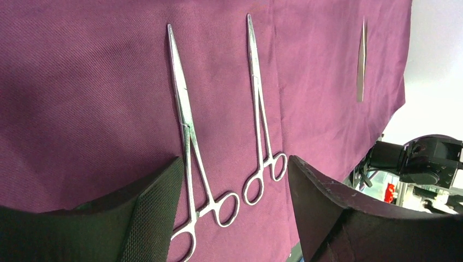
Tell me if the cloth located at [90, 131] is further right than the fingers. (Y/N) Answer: N.
